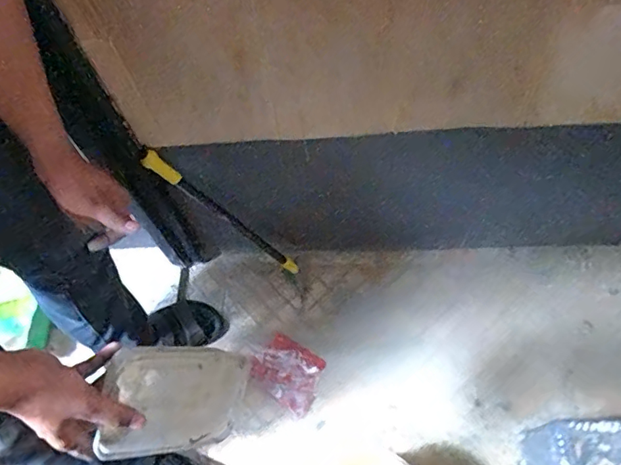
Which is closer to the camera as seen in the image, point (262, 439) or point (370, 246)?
point (262, 439)

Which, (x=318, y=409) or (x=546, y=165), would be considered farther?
(x=318, y=409)

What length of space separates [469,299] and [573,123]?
56.8 centimetres

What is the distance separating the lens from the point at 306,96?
2.549 ft

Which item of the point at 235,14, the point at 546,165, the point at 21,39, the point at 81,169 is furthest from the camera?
the point at 546,165

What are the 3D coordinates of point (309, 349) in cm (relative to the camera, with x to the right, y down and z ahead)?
(-0.3, 28.5, 122.7)

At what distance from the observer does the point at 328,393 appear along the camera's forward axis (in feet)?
3.85

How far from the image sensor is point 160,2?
61.0cm

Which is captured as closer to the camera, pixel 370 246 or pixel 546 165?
pixel 546 165

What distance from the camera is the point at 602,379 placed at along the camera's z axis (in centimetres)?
115.2

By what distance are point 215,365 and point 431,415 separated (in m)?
0.67

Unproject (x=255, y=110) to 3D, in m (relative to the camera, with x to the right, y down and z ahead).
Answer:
(-0.088, -0.196, 0.788)

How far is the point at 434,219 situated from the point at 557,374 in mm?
450

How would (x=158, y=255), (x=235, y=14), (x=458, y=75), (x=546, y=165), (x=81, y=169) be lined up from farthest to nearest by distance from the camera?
(x=158, y=255) → (x=546, y=165) → (x=458, y=75) → (x=235, y=14) → (x=81, y=169)

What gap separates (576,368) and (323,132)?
32.67 inches

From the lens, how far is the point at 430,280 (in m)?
1.31

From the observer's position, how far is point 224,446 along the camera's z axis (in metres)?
1.13

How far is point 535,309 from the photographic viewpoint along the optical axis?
4.142 ft

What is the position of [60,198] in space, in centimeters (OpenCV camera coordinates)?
(-29.5, -4.1, 57.7)

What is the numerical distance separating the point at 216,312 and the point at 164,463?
0.37 meters

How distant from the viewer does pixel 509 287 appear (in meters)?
1.29

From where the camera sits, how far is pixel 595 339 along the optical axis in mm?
1199

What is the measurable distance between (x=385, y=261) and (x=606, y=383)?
1.853ft
